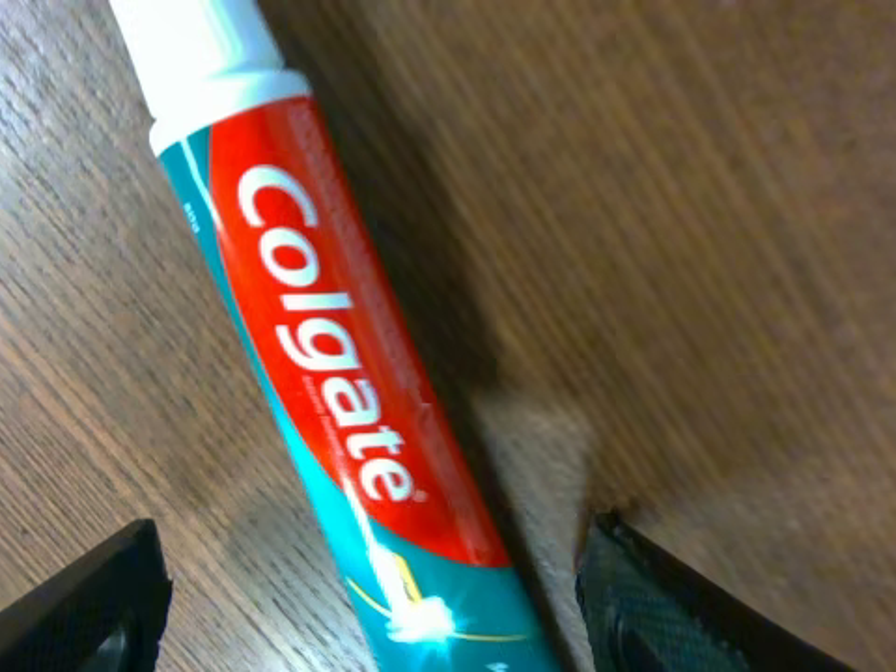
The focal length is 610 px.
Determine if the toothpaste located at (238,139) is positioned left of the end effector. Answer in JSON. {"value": true}
